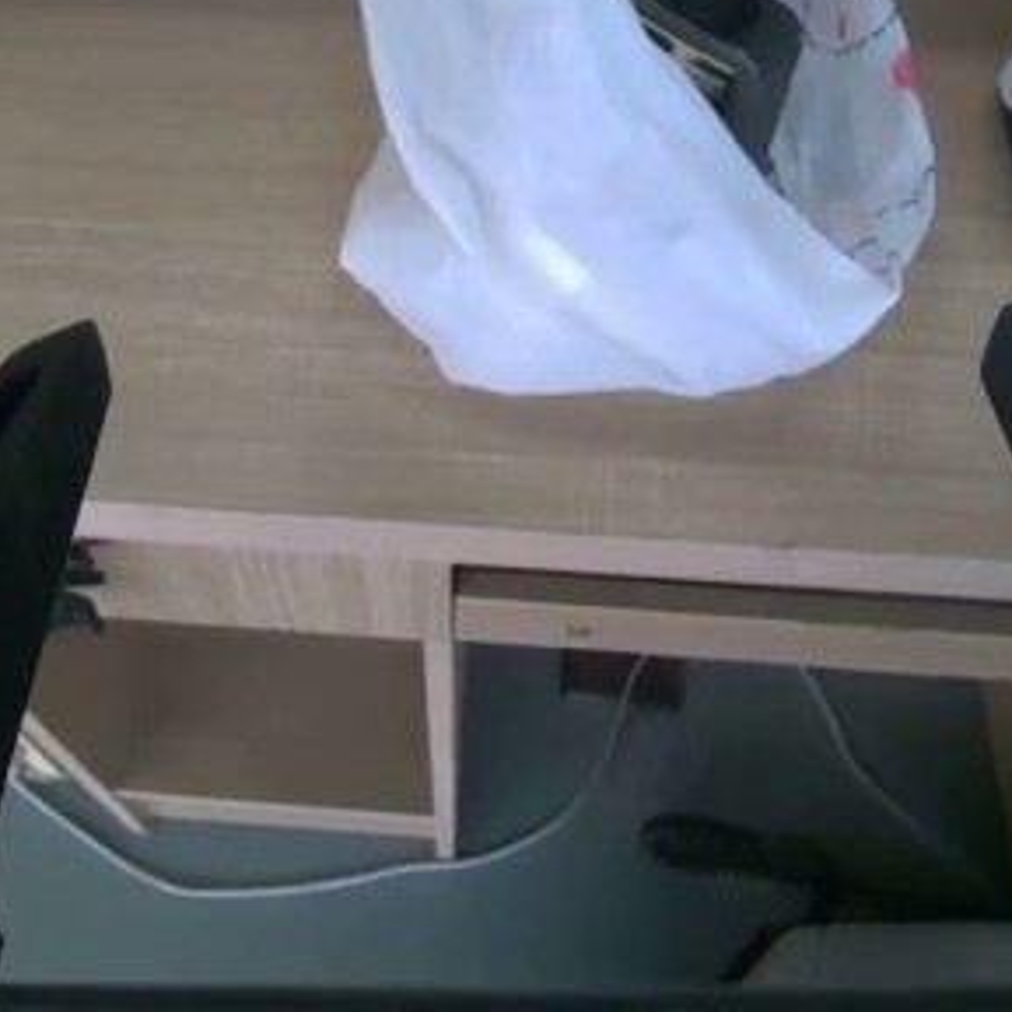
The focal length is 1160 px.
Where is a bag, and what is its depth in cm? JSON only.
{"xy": [579, 243], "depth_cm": 38.5}
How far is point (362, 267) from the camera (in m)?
0.423
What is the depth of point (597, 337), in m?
0.394
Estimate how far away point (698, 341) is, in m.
0.387
